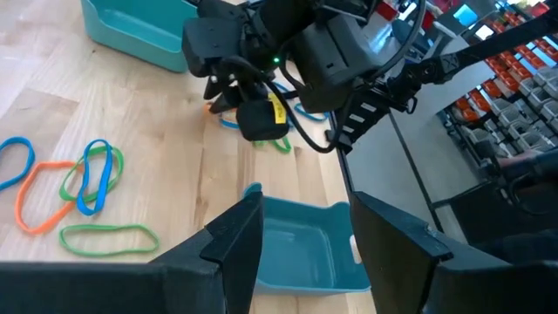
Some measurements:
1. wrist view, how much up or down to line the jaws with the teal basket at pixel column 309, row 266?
Down: 0.176 m.
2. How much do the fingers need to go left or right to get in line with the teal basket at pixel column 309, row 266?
Right: 0.022 m.
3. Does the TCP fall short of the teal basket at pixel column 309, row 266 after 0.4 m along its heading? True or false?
False.
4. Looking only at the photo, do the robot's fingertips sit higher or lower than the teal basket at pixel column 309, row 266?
Higher.
